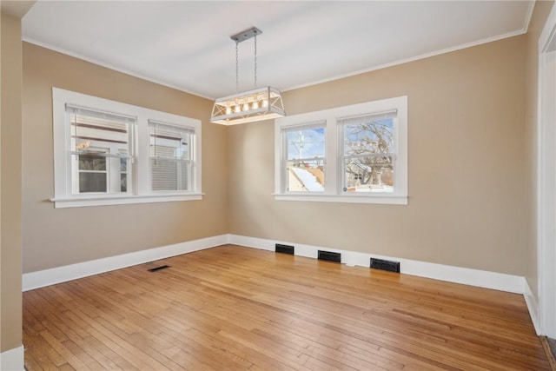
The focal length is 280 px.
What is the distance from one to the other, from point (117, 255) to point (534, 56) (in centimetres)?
536

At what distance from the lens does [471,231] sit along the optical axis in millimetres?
3398

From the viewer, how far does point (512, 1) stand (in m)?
2.57

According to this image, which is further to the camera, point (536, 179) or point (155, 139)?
point (155, 139)

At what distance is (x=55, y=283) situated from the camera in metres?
3.43

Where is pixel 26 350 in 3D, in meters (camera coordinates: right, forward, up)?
(-1.85, 2.07, -1.21)

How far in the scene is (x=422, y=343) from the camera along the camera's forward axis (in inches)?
85.2

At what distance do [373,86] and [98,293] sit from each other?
4.40m

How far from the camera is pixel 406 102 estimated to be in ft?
12.6

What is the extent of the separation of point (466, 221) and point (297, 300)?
7.43 feet

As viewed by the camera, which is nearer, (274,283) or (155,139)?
(274,283)

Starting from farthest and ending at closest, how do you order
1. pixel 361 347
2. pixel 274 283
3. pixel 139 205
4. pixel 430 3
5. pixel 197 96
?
pixel 197 96 → pixel 139 205 → pixel 274 283 → pixel 430 3 → pixel 361 347

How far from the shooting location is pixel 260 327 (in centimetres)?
242

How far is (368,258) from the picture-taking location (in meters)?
4.13

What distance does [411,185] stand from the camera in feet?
12.5

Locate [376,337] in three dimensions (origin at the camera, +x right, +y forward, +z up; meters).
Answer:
(0.79, 2.25, -1.21)

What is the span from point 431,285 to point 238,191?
11.9ft

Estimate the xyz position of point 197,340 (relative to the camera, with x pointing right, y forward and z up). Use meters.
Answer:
(-0.63, 2.23, -1.22)

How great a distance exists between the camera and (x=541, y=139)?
7.45 feet

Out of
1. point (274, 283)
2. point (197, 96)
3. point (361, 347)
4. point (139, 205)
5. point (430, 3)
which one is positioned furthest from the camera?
point (197, 96)

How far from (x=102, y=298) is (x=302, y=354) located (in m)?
2.28

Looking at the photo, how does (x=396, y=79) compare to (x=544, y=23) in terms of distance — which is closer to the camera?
(x=544, y=23)

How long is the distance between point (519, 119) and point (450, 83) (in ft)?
2.79
